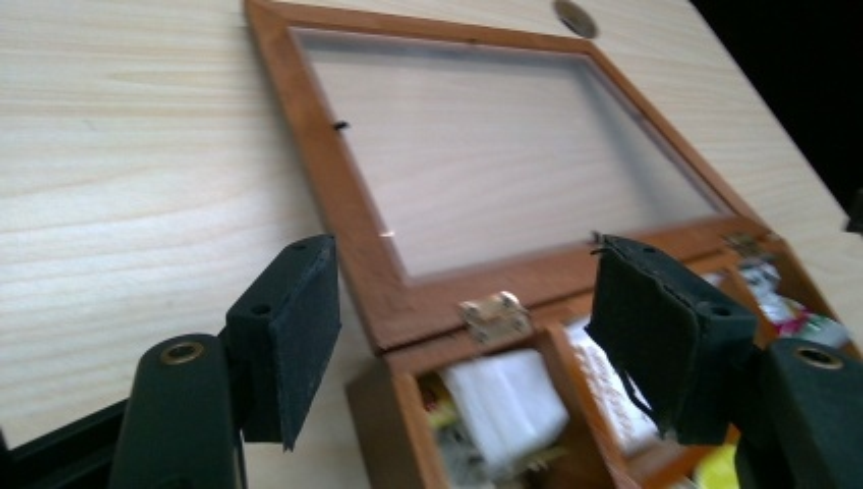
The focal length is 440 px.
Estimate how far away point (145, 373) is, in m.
0.06
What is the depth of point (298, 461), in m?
0.15
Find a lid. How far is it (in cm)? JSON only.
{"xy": [489, 149], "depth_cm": 26.5}
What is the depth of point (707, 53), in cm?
48.6
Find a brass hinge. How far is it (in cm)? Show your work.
Position in the image: (495, 316)
Edges: (490, 297), (502, 340)
Span in pixels = sqrt((502 - 490)^2 + (340 - 297)^2) = 45 px
True span ≈ 1.6 cm
Depth = focal length * true span / span in pixels = 440 * 1.6 / 45 = 15.6 cm
